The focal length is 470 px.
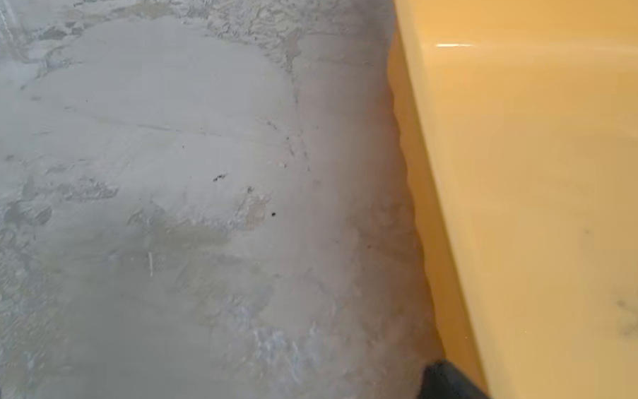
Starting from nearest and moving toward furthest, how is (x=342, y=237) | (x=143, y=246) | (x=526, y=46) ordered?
(x=143, y=246) → (x=342, y=237) → (x=526, y=46)

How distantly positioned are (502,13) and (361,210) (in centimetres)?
15.1

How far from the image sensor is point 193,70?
291mm

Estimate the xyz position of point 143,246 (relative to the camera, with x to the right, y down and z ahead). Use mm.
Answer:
(-88, 23, 231)

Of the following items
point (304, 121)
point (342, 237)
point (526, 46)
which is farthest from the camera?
point (526, 46)

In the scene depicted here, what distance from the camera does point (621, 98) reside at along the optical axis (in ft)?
1.060

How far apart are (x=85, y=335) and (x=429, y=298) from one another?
15.8cm

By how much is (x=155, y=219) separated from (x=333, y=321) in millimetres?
98

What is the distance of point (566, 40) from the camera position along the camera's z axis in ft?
1.085

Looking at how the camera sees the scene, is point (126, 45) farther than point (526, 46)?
No

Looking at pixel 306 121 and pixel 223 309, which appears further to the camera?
pixel 306 121

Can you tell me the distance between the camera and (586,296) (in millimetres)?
255

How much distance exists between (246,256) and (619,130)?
22.4 centimetres

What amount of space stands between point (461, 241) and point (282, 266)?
0.302 feet

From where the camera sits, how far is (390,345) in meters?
0.232

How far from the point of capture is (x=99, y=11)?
306 mm

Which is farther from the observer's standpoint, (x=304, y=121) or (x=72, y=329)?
(x=304, y=121)

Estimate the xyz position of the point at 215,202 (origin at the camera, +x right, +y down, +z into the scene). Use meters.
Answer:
(-0.056, 0.001, 0.249)

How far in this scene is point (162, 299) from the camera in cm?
22.1

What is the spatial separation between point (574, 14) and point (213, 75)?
222 millimetres

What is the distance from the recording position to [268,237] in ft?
0.806

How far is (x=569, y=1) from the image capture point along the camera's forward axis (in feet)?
1.010

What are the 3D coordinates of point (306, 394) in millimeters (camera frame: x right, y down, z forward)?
(-8, 74, 215)
